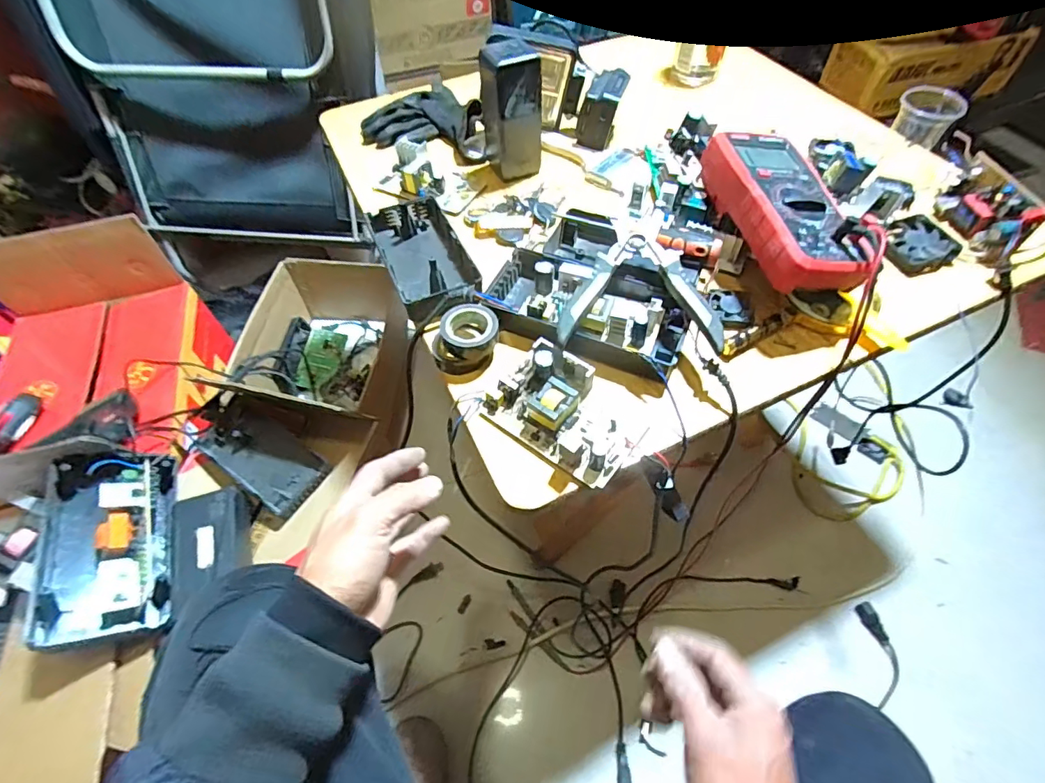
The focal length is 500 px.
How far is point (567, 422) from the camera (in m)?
0.39
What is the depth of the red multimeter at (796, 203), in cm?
46.0
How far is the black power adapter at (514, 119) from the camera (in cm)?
56.3
